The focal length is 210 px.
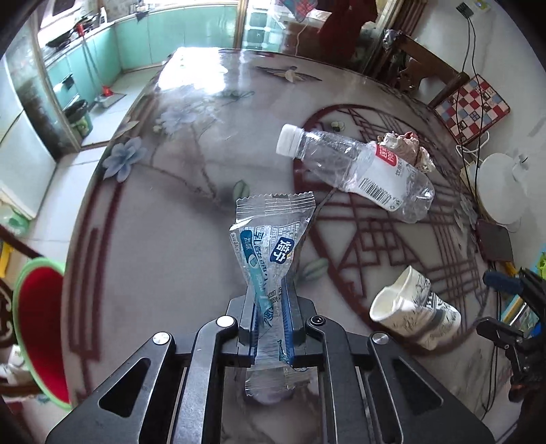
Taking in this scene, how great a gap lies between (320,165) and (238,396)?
210 millimetres

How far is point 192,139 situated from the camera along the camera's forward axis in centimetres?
21.9

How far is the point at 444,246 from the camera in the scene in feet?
0.712

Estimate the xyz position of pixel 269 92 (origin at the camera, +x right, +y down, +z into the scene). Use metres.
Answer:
(0.001, -0.210, 0.288)

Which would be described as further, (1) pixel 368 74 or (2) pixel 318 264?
(1) pixel 368 74

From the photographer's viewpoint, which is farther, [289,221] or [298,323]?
[289,221]

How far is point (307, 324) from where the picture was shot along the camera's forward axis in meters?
0.077

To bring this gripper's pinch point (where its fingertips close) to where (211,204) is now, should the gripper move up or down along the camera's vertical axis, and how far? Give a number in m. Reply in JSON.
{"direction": "up", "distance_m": 0.054}

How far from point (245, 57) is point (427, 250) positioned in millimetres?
493

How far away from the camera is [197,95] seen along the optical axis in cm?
26.1

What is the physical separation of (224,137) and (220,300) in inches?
6.98

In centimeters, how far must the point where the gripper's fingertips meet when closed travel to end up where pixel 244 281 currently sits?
3.9

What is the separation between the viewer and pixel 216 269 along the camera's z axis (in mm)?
163

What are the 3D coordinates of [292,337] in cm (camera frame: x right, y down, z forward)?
(0.9, 4.4, 7.2)

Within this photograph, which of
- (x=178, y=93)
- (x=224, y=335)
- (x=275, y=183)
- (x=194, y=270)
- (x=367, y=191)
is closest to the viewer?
(x=224, y=335)

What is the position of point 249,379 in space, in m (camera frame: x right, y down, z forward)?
(-0.015, 0.119, 0.128)

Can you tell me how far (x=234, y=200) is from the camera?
192 mm

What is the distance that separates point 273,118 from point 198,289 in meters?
0.227

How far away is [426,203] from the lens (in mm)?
183

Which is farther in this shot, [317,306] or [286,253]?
[317,306]

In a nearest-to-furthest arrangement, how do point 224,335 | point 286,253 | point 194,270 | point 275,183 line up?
point 224,335, point 286,253, point 194,270, point 275,183

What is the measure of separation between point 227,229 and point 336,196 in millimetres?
120

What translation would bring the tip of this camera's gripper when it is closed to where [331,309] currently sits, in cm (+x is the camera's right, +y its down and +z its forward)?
(5.3, 3.7, 3.2)

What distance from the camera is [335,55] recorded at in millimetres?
715

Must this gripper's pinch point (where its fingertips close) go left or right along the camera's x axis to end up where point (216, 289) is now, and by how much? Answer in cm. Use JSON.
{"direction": "left", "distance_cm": 4.1}

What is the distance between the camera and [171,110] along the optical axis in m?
0.238

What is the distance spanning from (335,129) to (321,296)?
231 millimetres
